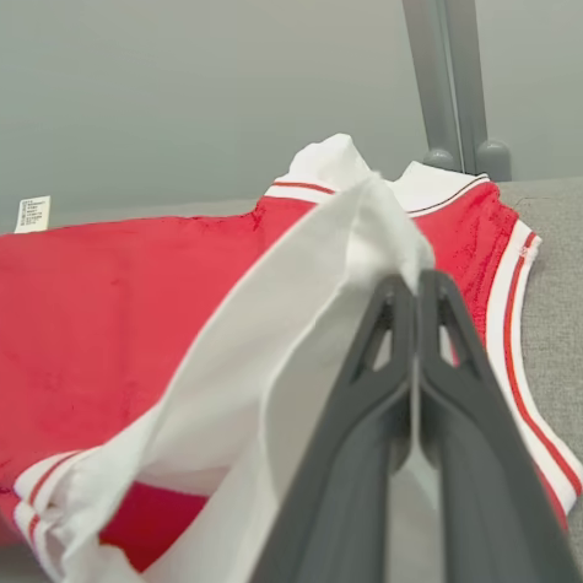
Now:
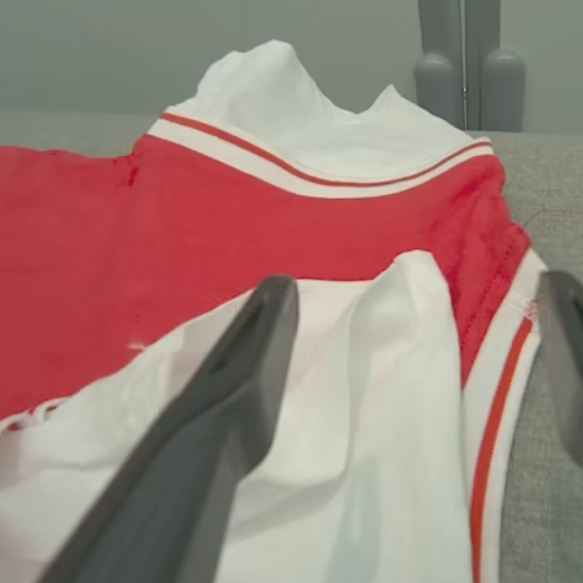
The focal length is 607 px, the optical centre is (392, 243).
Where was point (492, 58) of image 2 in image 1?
[483, 148]
